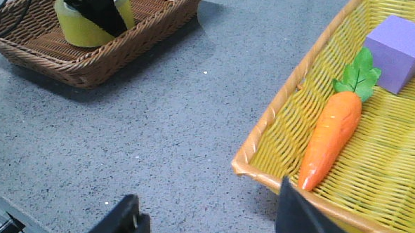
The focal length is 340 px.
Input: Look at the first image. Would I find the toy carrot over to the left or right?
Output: right
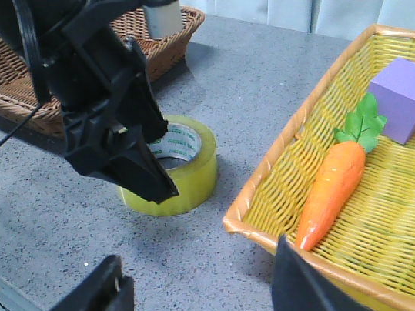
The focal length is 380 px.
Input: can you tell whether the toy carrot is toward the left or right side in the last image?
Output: right
